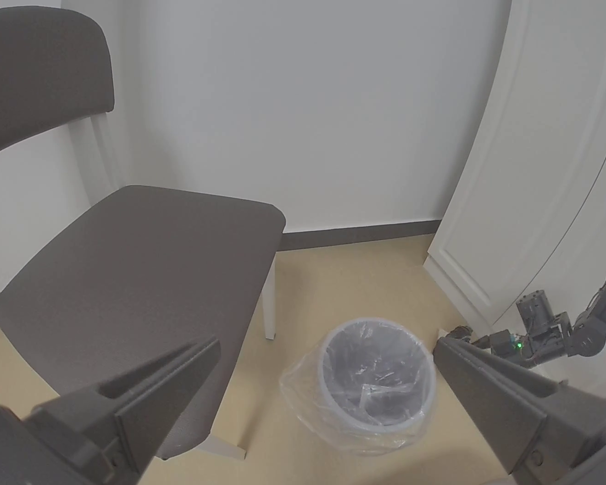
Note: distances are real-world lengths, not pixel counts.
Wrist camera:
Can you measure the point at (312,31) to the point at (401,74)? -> 321 millimeters
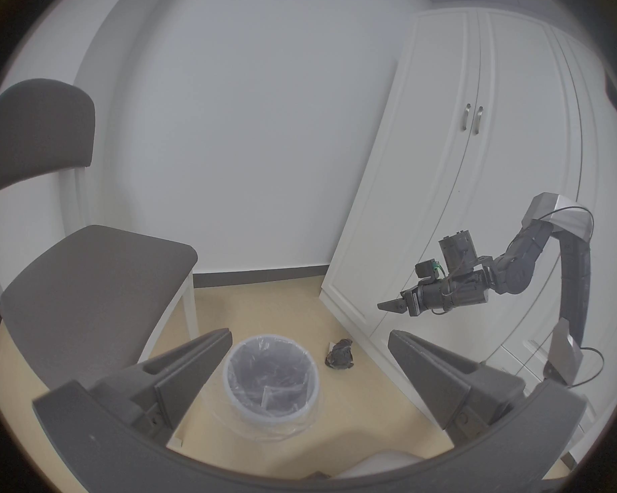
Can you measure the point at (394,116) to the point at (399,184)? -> 321 millimeters
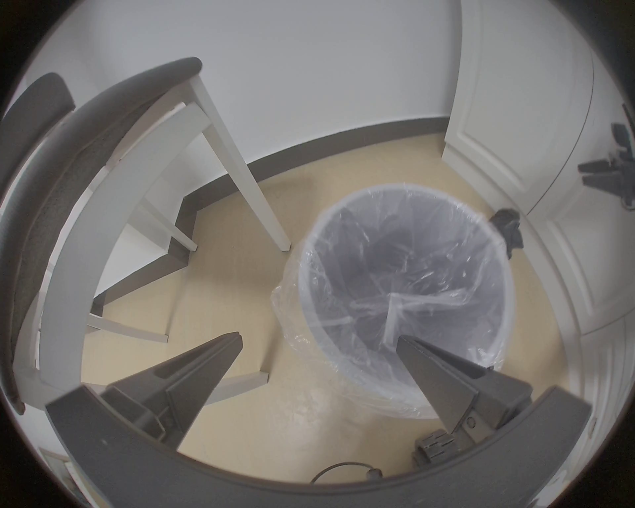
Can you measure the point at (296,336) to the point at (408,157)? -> 745 millimeters
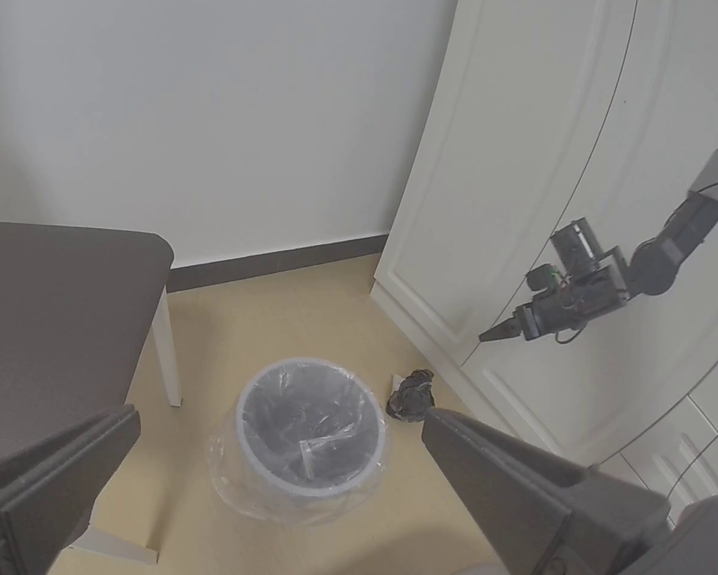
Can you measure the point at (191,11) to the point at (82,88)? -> 278 millimeters
